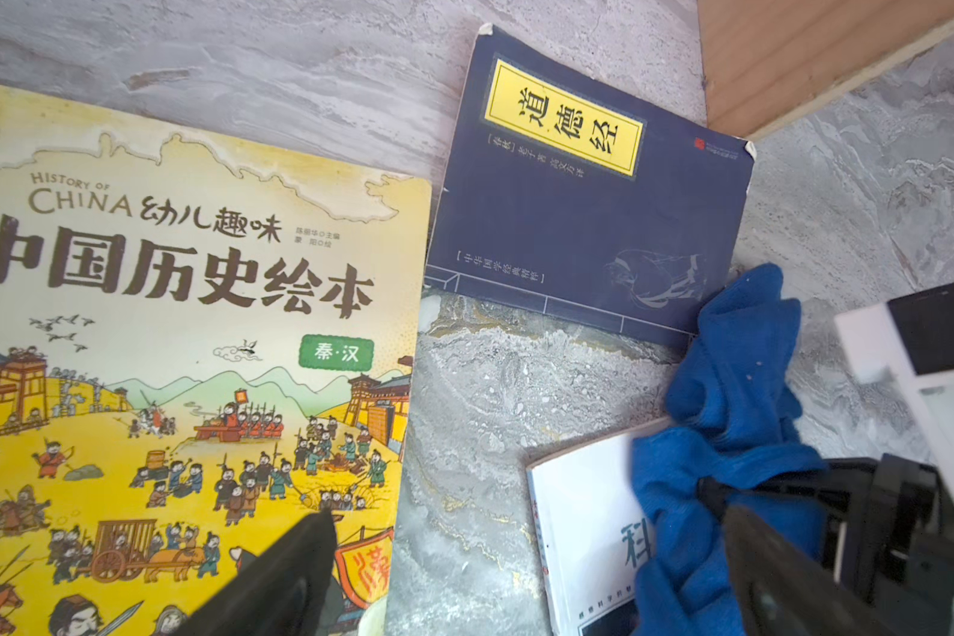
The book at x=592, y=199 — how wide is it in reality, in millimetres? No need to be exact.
130

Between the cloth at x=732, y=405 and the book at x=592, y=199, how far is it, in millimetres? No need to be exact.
129

